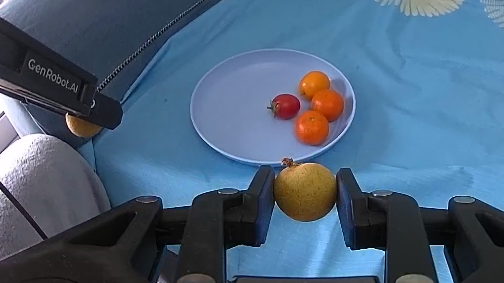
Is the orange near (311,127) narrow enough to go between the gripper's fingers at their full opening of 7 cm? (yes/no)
yes
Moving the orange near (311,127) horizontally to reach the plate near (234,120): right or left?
left
